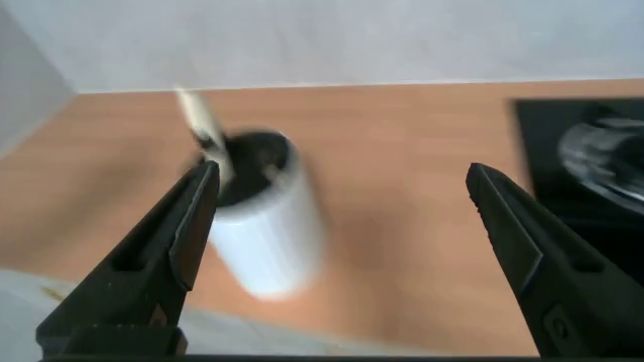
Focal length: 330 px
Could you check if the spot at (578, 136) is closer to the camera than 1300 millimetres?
yep
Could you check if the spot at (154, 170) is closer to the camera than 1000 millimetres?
yep
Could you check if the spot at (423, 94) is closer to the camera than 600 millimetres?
nope
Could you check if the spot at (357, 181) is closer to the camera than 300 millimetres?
nope
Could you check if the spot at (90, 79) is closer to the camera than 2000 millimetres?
yep
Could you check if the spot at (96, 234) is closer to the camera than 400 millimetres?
nope
